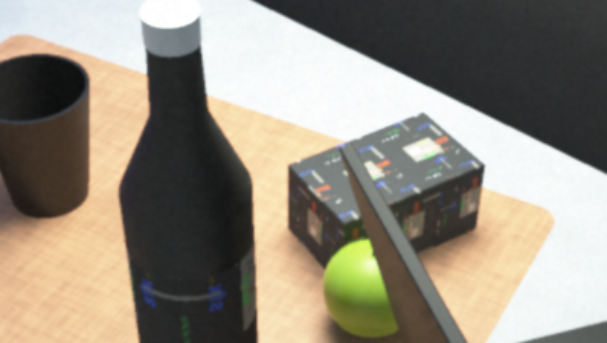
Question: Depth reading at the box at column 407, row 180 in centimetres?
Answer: Around 82.5cm.

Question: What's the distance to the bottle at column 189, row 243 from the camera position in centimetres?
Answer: About 61.0cm.

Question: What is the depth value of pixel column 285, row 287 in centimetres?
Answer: Roughly 83.3cm.

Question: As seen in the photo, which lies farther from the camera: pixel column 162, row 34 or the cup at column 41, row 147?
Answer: The farther one is the cup at column 41, row 147.

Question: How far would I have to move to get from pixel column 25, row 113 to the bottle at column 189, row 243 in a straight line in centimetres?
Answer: Best guess: 34.3cm.

